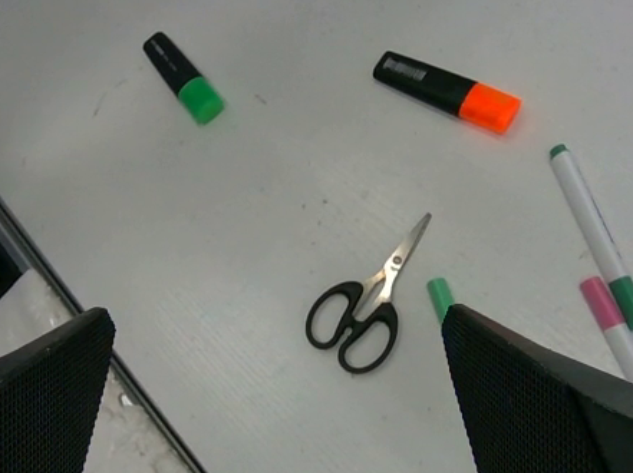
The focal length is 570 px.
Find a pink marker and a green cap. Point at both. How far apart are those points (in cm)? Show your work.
Pink marker: at (597, 297), depth ≈ 32.8 cm
Green cap: at (200, 96), depth ≈ 44.8 cm
Offset across the image ≈ 29.0 cm
Depth offset = 44.8 - 32.8 = 12.0 cm
Straight-line distance = √(offset across the image² + depth offset²) = √(29.0² + 12.0²) = 31.4 cm
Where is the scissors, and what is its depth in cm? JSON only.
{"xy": [359, 293], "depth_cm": 37.4}
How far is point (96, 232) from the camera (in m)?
0.46
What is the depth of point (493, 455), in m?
0.11
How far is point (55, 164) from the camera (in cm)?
49.5
